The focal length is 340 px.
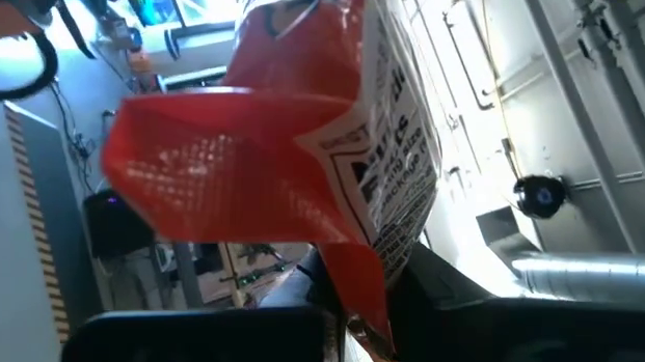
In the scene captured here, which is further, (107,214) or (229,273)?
(229,273)

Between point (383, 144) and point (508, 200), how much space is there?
285.3cm

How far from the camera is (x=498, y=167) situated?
268.8cm

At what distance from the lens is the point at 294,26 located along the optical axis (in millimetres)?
63

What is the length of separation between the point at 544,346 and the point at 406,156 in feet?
0.15

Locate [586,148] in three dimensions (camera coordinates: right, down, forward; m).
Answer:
(1.468, -0.179, 1.811)

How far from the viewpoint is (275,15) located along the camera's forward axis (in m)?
0.06

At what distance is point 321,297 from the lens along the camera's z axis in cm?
6.4

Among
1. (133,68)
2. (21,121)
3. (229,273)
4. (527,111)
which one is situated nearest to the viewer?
(21,121)

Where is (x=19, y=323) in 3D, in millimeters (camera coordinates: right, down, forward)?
(-1410, 662, 1596)

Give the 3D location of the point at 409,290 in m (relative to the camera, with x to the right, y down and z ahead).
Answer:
(0.019, 0.024, 0.073)

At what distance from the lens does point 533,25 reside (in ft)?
6.42

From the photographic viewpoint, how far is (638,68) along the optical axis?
4.702 ft

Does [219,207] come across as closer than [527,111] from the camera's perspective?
Yes

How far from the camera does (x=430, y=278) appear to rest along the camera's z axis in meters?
0.07

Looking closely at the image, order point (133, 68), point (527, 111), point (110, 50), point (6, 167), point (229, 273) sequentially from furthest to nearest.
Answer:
point (133, 68), point (110, 50), point (229, 273), point (527, 111), point (6, 167)

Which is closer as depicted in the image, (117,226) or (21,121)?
(21,121)

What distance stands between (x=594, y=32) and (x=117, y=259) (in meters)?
3.42

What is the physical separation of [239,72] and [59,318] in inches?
95.76

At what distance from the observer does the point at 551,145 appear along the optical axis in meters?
2.19

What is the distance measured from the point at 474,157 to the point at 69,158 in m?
3.21

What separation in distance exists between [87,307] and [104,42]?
3260 mm

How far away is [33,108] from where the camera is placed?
221.7 centimetres
